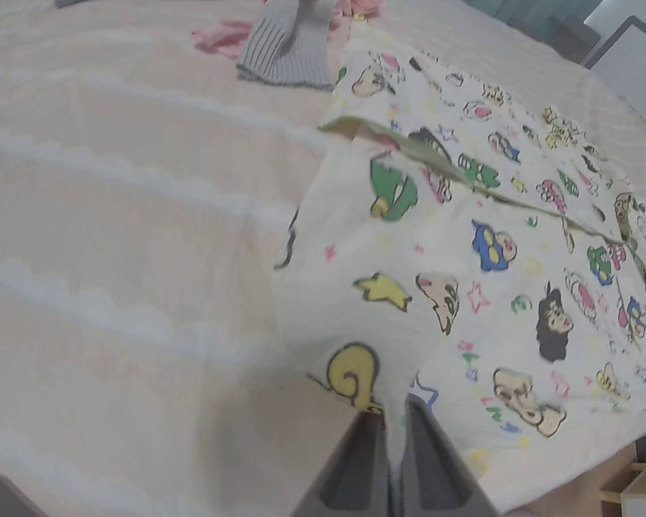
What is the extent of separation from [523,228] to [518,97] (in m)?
0.361

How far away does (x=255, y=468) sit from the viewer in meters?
0.113

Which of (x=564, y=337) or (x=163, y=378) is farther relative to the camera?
(x=564, y=337)

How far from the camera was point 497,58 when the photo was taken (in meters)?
0.482

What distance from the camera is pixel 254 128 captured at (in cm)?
20.0

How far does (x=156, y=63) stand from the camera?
0.210 metres

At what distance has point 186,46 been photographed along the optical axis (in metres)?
0.229

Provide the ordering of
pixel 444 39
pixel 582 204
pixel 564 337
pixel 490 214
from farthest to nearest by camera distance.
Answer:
1. pixel 444 39
2. pixel 582 204
3. pixel 490 214
4. pixel 564 337

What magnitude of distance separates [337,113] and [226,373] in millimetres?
195

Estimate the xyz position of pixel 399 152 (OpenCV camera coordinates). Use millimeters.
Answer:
(56, -82, 207)

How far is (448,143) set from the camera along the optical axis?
9.71 inches

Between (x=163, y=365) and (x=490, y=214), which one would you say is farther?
(x=490, y=214)

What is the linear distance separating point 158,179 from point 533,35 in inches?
71.58

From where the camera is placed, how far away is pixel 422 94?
0.269 metres

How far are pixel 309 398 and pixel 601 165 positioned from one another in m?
0.585

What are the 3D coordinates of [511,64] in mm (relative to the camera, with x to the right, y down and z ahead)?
(429, -477, 504)

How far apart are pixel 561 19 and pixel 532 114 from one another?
160.3cm

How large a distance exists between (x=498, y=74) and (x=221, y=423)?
0.641 meters

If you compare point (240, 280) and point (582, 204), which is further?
point (582, 204)

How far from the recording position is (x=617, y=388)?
15.2cm

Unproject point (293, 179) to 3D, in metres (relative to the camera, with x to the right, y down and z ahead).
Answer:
(-0.020, -0.051, 0.186)

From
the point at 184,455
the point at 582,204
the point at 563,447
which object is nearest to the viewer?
the point at 184,455

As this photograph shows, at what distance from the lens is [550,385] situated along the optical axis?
0.143m
